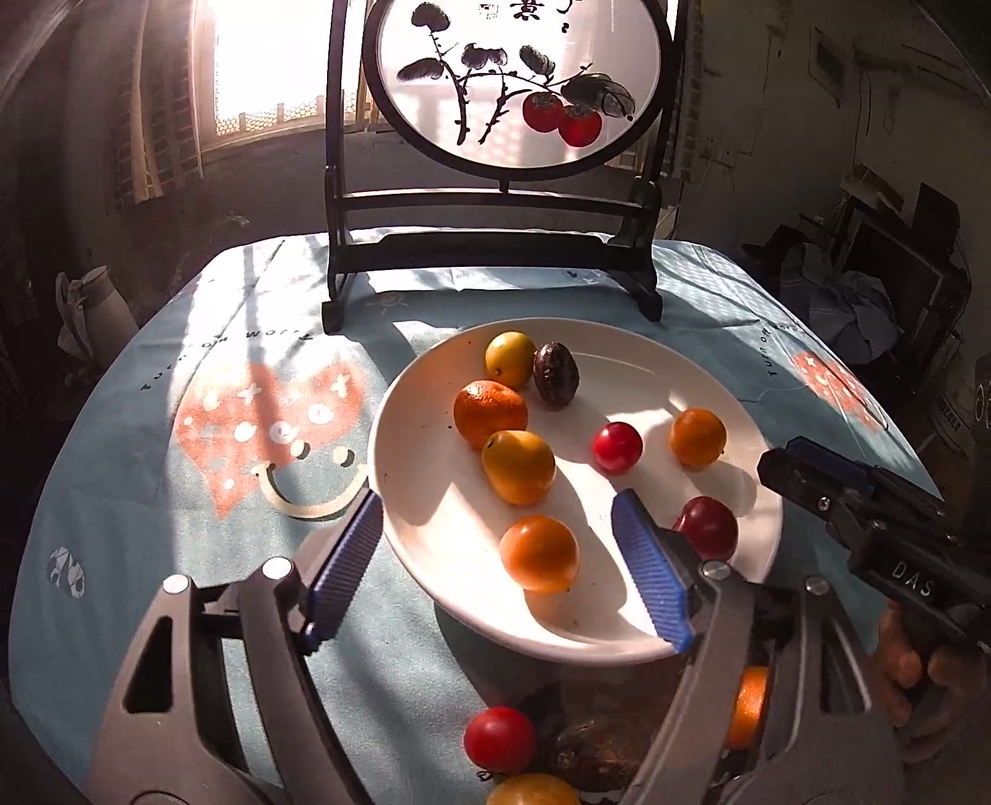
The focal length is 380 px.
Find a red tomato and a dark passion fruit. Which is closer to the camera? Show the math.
Red tomato: pixel (617, 445), depth: about 21.5 cm
Dark passion fruit: pixel (555, 370), depth: about 24.9 cm
Comparison: 21.5 < 24.9
Closer to the camera: red tomato
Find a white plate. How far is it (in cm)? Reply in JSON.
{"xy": [445, 518], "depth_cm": 19.4}
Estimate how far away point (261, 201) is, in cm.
76.5
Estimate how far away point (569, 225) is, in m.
0.980
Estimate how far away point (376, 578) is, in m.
0.170
